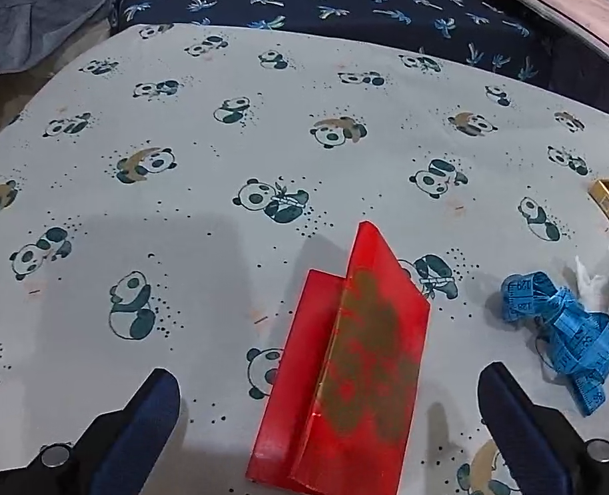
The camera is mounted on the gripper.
**Question:** Checking: how far is the red envelope @ (348, 378) from my camera right now? Round it.
**Answer:** Looks like 4in.

**Question:** Looking at this photo, is point (43, 194) or point (491, 110) farther from where the picture was taken?
**Answer:** Point (491, 110) is farther.

**Question:** So is point (285, 250) further from the camera than 3in, would you say? Answer yes or no.
**Answer:** yes

**Question:** What's the front-to-back distance from point (522, 265) to point (15, 72), relative to the camera? Round it.
**Answer:** That's about 14in.

**Question:** Point (51, 434): less than 7in from camera? Answer yes or no.
**Answer:** yes

**Question:** Need depth of point (486, 81) from the camera. Round it.
**Answer:** About 12in.

**Question:** Please estimate how far the red envelope @ (348, 378) lies from point (15, 72). Round it.
**Answer:** Estimated: 30in.

